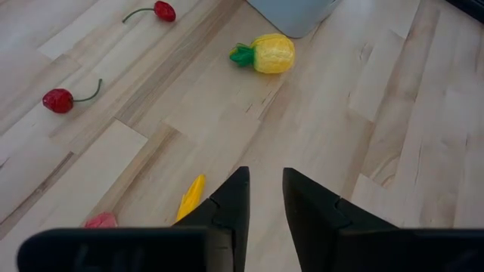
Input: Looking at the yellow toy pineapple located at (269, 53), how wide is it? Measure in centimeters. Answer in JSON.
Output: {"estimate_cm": 4.3}
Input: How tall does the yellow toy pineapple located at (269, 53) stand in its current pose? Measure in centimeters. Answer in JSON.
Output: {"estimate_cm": 4.4}
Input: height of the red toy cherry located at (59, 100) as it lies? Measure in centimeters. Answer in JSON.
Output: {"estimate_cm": 1.8}
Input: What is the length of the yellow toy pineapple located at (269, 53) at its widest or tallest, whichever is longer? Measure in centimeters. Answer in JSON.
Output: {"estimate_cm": 8.0}
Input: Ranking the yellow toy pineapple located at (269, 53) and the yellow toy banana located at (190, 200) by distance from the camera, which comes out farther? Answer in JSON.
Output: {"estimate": "yellow toy pineapple"}
